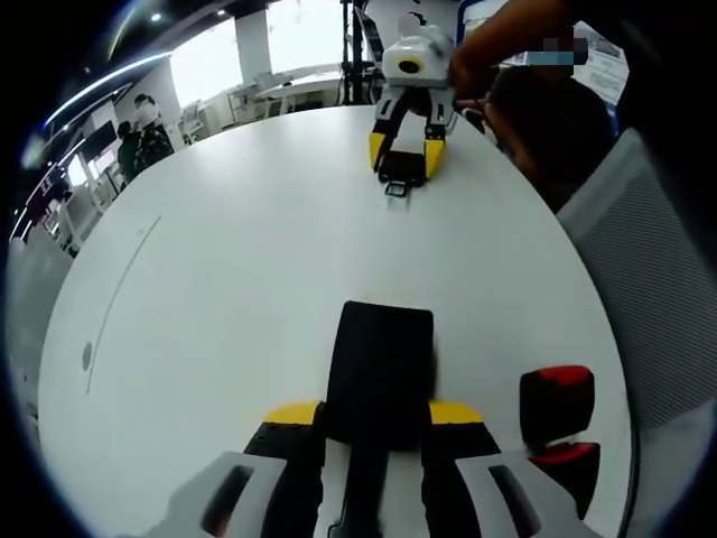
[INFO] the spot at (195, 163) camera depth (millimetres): 376
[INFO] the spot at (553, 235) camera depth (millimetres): 205
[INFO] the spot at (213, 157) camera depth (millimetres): 373
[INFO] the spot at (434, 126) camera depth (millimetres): 225
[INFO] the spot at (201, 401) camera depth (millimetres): 122
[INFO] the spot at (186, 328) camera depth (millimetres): 154
